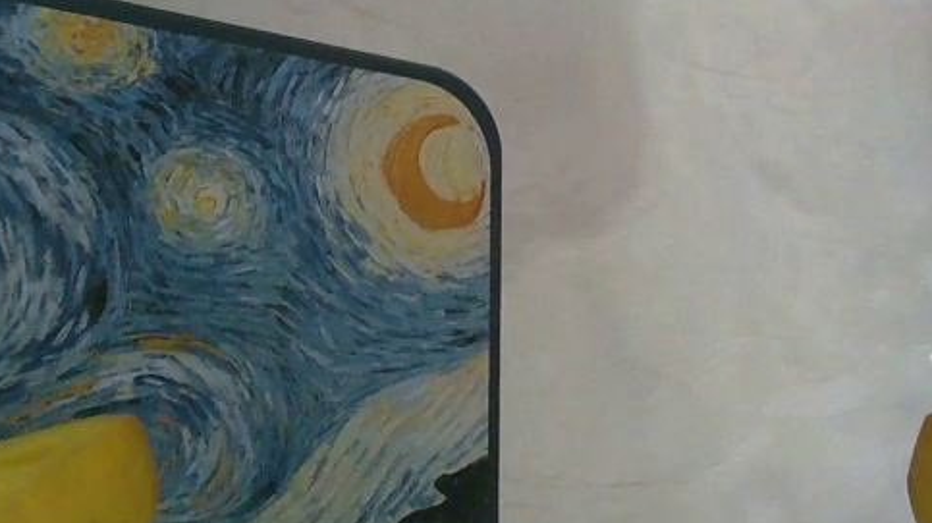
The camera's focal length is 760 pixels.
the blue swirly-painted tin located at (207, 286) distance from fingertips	7.5 cm
